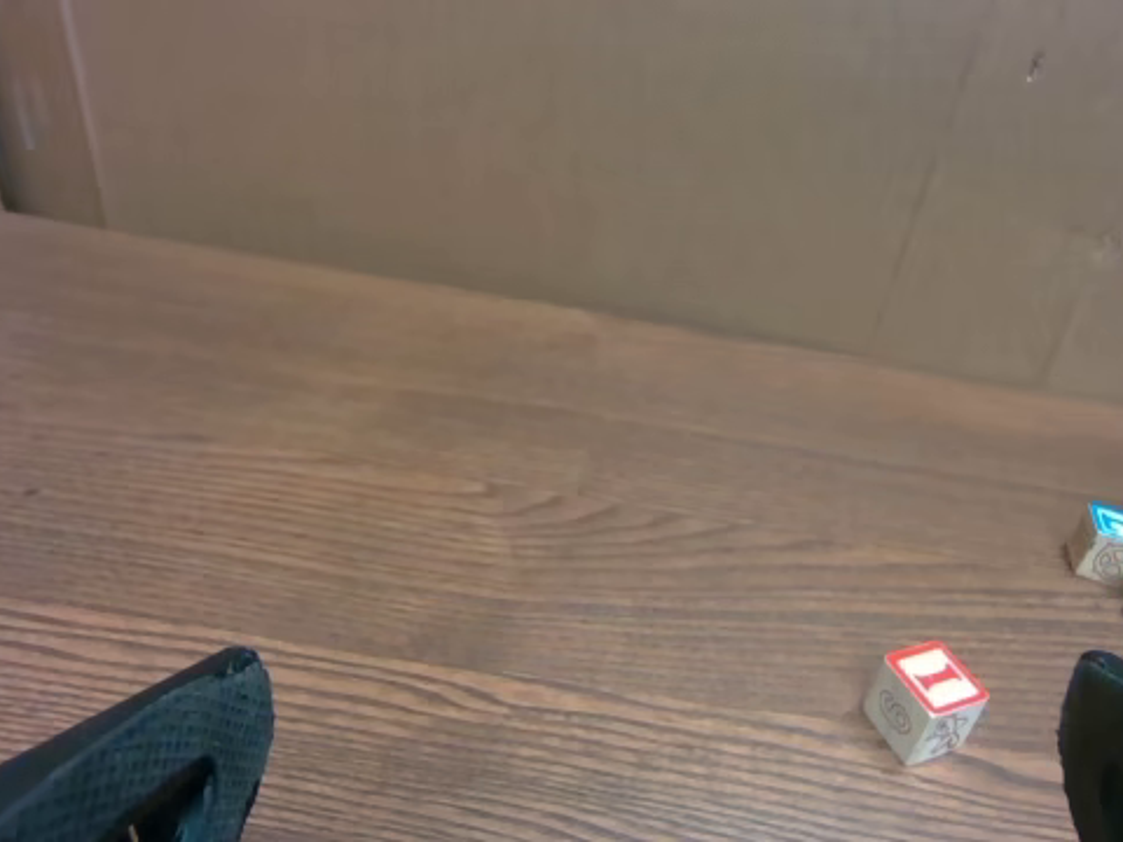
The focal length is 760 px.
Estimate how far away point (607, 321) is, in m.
0.61
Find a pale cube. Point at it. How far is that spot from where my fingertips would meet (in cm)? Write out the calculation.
Where the fingertips would meet: pixel (647, 692), depth ≈ 9.5 cm
Pale cube: pixel (925, 700), depth ≈ 27.9 cm
Ahead = object depth − fingertip depth = 27.9 − 9.5 = 18.4 cm
Right of the fingertips ≈ 10.0 cm
Down from the fingertips ≈ 6.8 cm
Distance = √(ahead² + right² + down²) = √(18.4² + 10.0² + 6.8²) = 22.0 cm
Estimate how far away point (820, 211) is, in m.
0.57
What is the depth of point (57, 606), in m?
0.29
